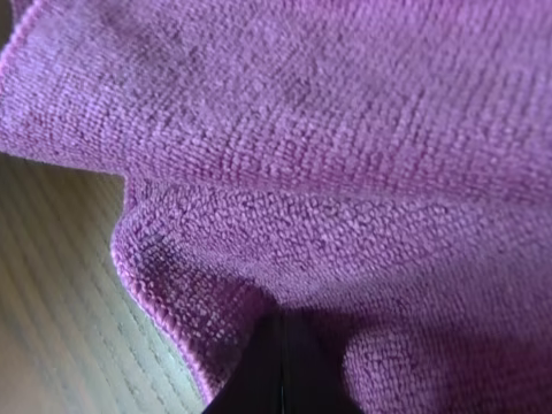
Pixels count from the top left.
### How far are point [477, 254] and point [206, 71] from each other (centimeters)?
7.6

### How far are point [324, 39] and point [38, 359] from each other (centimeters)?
14.4

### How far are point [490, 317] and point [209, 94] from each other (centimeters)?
8.1

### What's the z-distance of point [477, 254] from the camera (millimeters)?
78

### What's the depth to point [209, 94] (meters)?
0.090

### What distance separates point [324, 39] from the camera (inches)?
3.5

